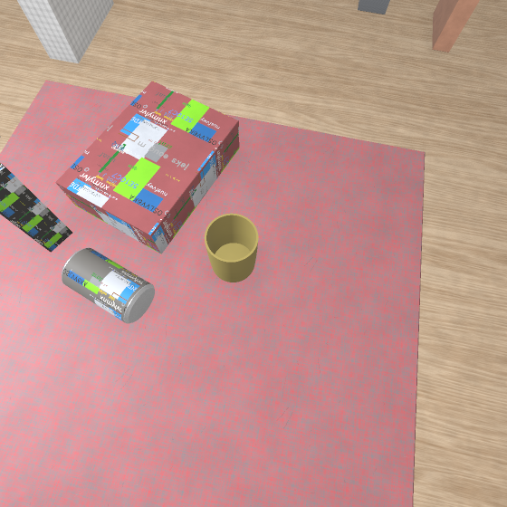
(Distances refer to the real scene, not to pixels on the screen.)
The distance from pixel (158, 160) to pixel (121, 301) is 232 millimeters.
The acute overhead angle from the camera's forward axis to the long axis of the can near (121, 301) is 64 degrees.
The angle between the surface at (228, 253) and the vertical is 90 degrees.
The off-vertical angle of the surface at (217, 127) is 90 degrees.
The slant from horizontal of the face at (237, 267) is 89 degrees.
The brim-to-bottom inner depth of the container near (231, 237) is 93 millimeters.
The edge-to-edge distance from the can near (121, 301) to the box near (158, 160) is 54 millimeters.
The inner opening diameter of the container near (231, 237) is 70 millimeters.
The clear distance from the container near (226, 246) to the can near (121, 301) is 92 millimeters.
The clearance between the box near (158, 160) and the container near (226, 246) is 72 millimeters.
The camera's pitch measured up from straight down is 23 degrees.
